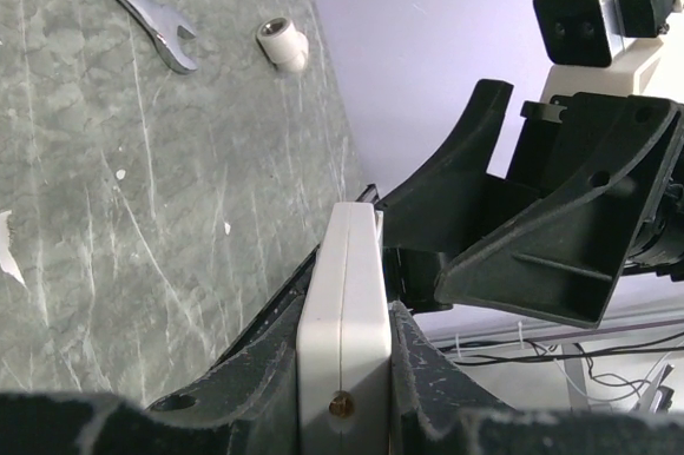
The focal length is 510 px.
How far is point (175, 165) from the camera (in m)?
0.336
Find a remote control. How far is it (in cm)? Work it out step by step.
Pixel: (344, 375)
Opposite edges: (297, 336), (390, 336)
Apparent size = 390 - 297 = 93 px
Physical size ~ 1.9 cm
Distance = focal length * physical size / apparent size = 510 * 1.9 / 93 = 10.4 cm
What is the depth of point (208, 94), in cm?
39.3
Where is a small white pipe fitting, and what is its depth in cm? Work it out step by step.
Pixel: (283, 45)
Opposite edges: (267, 56), (304, 34)
Apparent size = sqrt((304 - 267)**2 + (56 - 34)**2) = 43 px
Physical size ~ 4.5 cm
Distance = focal length * physical size / apparent size = 510 * 4.5 / 43 = 53.4 cm
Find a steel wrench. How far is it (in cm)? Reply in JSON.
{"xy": [142, 10], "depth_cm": 32.3}
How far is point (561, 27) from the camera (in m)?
0.253
